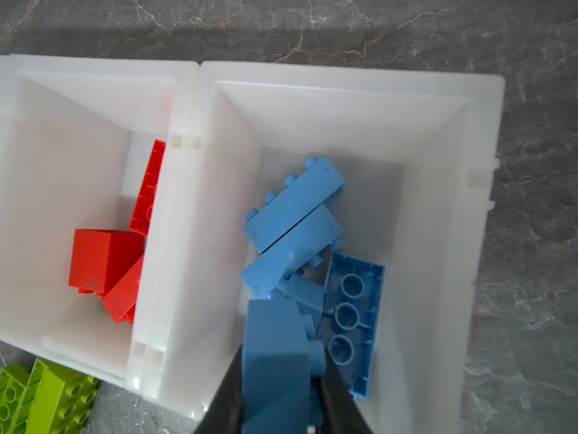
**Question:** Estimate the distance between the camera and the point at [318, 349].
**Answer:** 7.8 centimetres

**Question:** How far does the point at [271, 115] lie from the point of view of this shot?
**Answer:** 12.4 centimetres

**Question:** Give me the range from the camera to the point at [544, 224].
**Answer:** 14.6 centimetres

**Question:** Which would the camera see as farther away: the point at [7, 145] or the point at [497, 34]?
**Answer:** the point at [497, 34]

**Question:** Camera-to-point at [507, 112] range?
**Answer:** 15.4 centimetres

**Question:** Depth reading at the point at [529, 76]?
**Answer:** 15.3 centimetres

